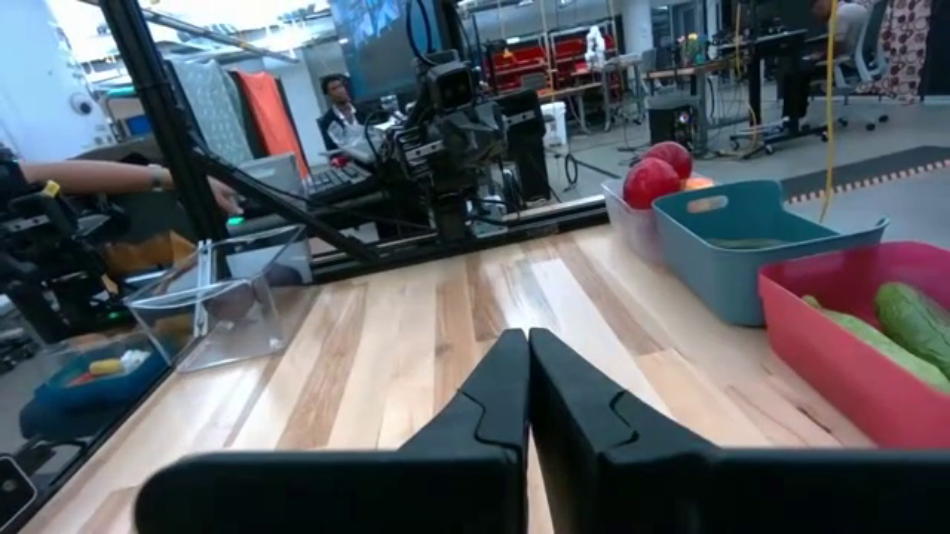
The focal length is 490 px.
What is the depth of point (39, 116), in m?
2.984
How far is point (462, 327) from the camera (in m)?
0.504
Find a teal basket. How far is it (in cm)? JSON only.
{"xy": [731, 232], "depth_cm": 57.4}
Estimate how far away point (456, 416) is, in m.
0.067
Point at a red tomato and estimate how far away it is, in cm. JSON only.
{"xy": [650, 183], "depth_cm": 60.2}
